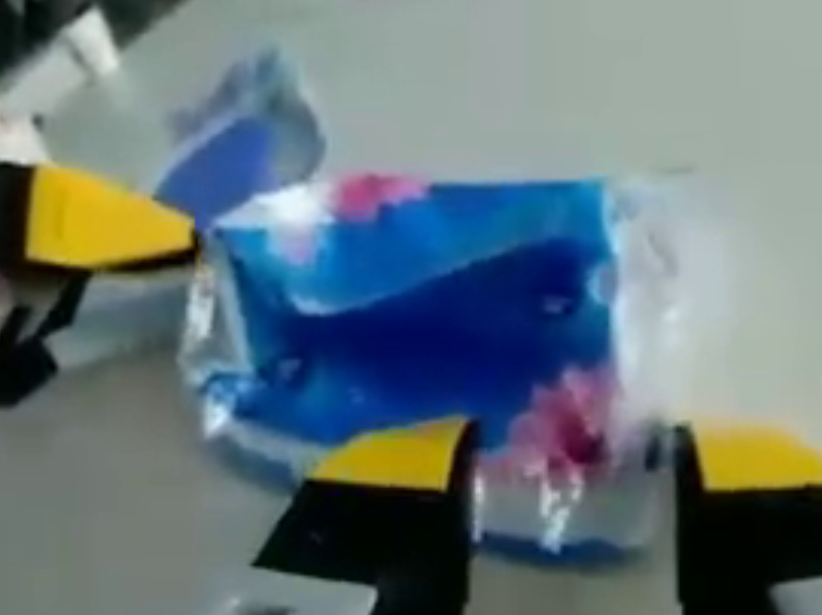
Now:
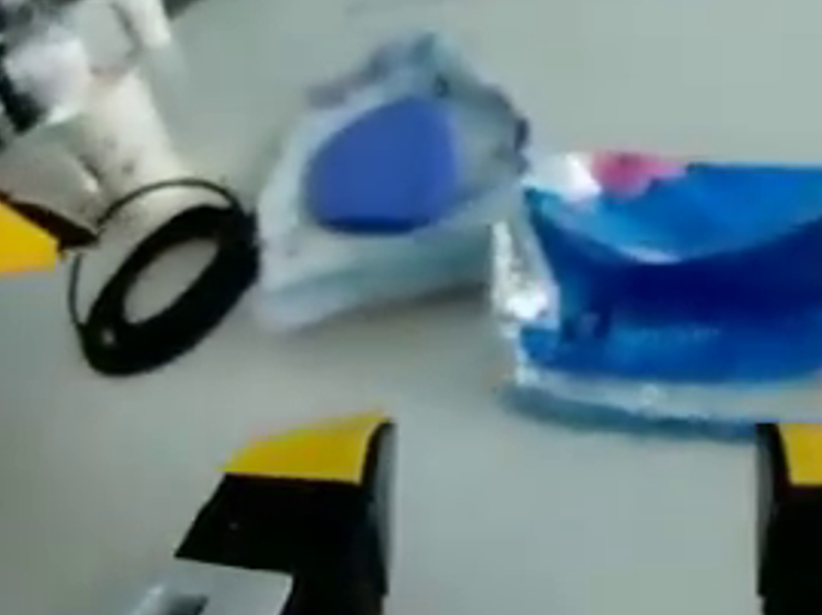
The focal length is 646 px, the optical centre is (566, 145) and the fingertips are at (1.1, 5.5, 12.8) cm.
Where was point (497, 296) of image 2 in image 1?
[186, 346]
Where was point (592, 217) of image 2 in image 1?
[294, 256]
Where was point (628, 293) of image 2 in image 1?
[325, 337]
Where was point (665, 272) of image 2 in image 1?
[349, 318]
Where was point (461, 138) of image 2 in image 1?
[270, 164]
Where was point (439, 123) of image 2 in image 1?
[264, 147]
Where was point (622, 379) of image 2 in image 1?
[305, 433]
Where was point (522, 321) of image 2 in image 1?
[209, 370]
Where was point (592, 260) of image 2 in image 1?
[271, 307]
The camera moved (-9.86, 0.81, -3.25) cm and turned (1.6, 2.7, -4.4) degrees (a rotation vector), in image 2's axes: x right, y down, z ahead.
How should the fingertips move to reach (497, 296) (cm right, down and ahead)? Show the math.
Match in image 1: (186, 346)
Lens distortion: too large to triangulate
Estimated depth ≈ 18.3 cm
Right of the camera = (x - centre x) * depth / focal length = (497 - 566) * 18.3 / 646 = -2.0 cm
Down from the camera = (y - centre y) * depth / focal length = (296 - 145) * 18.3 / 646 = 4.3 cm
Offset = (right, down, depth) - fingertips = (-2.0, 4.3, 18.3) - (1.1, 5.5, 12.8) = (-3.1, -1.2, 5.5) cm
Between the fingers? no
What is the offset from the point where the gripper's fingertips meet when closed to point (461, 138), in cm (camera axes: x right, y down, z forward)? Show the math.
Match in image 1: (270, 164)
Lens distortion: too large to triangulate
Estimated depth ≈ 29.8 cm
Right of the camera = (x - centre x) * depth / focal length = (461 - 566) * 29.8 / 646 = -4.8 cm
Down from the camera = (y - centre y) * depth / focal length = (138 - 145) * 29.8 / 646 = -0.3 cm
Offset = (right, down, depth) - fingertips = (-4.8, -0.3, 29.8) - (1.1, 5.5, 12.8) = (-5.9, -5.8, 17.0) cm
Between the fingers? no
